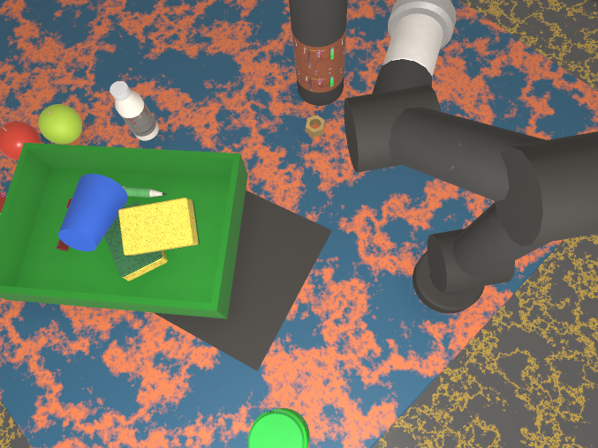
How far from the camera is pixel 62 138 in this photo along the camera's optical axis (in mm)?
842

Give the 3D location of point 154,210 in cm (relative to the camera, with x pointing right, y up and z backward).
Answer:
(-22.6, 2.1, -72.2)

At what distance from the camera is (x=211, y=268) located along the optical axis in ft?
2.538

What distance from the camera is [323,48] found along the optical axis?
0.738 meters

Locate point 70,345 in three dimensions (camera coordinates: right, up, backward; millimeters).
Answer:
(-371, -197, -746)

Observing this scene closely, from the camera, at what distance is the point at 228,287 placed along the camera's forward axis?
29.08 inches

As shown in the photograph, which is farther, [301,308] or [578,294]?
[578,294]

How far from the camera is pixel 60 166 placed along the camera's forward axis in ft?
2.797

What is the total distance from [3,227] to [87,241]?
6.30 inches

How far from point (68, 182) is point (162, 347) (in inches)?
14.11

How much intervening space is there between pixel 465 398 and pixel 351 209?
92.3cm

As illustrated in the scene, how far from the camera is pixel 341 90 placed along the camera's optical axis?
874 mm

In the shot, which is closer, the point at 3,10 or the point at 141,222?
the point at 141,222

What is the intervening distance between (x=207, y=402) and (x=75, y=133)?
53.7 centimetres

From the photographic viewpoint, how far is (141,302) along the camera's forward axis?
27.02 inches

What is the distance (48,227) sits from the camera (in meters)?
0.819

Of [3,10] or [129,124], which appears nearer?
[129,124]
